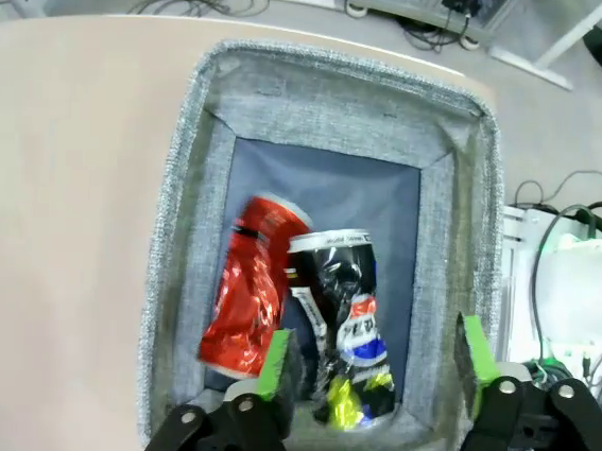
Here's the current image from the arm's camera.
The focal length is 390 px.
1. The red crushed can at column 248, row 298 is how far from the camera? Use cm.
25.4 centimetres
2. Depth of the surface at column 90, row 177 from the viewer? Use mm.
300 millimetres
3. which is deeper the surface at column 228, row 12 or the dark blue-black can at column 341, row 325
The surface at column 228, row 12
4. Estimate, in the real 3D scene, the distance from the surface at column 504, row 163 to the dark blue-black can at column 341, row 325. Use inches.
52.6 inches
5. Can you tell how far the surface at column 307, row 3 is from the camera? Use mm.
1332 millimetres
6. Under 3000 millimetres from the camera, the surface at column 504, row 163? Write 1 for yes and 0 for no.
1
